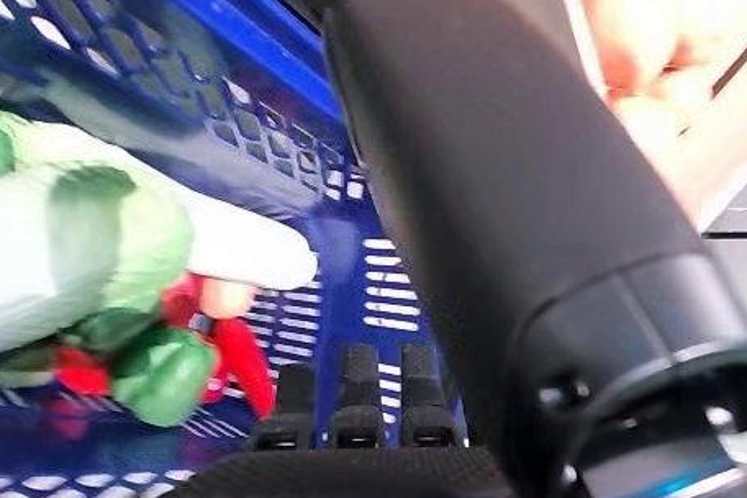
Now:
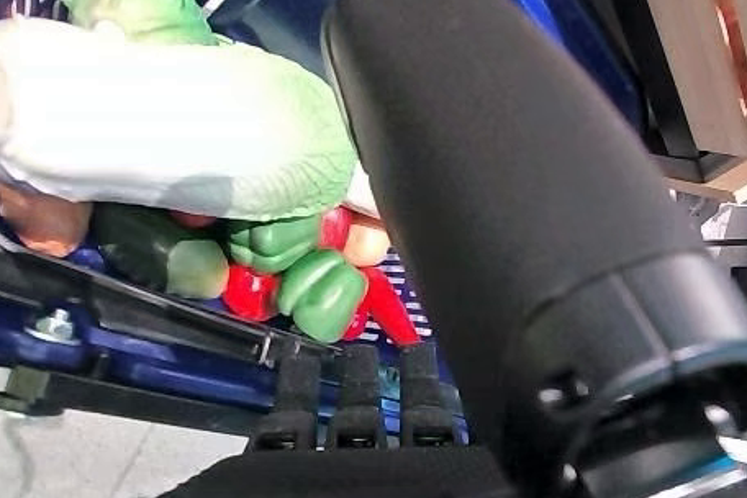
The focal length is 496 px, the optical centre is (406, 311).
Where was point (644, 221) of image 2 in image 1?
on the gripper
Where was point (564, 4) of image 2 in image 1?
hidden
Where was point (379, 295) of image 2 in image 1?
[230, 365]
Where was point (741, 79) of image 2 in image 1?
hidden
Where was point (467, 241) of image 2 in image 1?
on the gripper
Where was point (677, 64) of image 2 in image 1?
hidden
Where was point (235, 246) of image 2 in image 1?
[58, 334]
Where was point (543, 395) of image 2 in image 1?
on the gripper
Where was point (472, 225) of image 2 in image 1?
on the gripper
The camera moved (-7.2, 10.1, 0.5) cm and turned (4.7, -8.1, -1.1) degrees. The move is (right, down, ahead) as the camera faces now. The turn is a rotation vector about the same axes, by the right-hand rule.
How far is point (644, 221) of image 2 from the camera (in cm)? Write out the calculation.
In image 1: it moves with the camera, so can't triangulate
Depth by eye ≈ 5.4 cm
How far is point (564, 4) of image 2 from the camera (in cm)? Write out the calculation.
In image 1: hidden, so can't triangulate
Depth by eye ≈ 32.8 cm
